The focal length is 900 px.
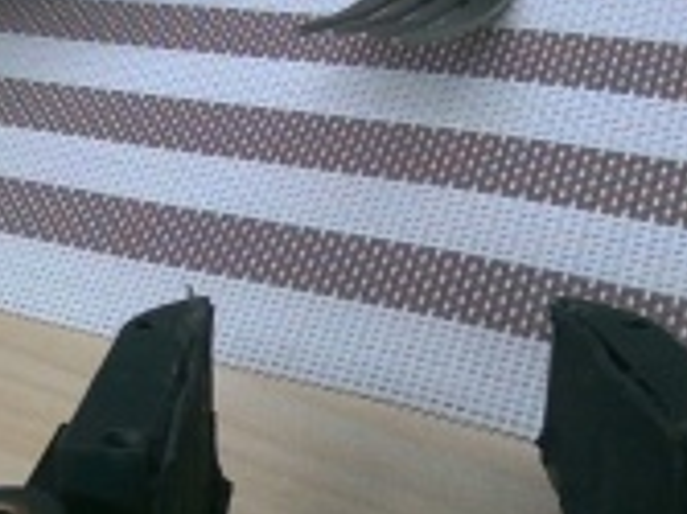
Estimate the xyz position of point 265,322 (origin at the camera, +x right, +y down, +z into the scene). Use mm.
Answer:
(-12, 10, 140)

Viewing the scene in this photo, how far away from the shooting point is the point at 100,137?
0.551ft

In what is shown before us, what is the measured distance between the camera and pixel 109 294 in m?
0.15

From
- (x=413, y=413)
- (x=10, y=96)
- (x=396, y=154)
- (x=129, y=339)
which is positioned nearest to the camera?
(x=129, y=339)

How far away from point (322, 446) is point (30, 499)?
6.5 centimetres

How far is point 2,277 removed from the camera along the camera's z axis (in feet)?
0.51

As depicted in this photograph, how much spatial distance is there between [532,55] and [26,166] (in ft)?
0.31

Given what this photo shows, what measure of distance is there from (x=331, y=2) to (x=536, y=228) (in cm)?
6.4

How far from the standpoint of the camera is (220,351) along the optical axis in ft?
0.46

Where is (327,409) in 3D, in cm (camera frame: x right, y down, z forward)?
(-0.3, 2.2, 13.1)

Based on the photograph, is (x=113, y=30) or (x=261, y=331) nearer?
(x=261, y=331)

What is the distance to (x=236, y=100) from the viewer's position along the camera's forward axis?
0.540 feet

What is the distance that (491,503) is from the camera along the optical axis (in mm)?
119

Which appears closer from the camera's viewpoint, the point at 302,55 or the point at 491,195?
the point at 491,195

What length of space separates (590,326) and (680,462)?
22 mm

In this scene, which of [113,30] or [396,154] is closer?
[396,154]

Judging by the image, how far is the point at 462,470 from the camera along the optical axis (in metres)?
0.12

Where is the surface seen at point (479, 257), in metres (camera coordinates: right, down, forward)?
(0.020, 0.000, 0.138)

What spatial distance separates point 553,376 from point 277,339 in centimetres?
5.2

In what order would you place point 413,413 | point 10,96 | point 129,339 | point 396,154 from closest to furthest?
1. point 129,339
2. point 413,413
3. point 396,154
4. point 10,96

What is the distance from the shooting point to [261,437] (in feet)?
0.43

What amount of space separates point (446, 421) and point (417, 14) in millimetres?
72

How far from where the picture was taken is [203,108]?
0.17 m
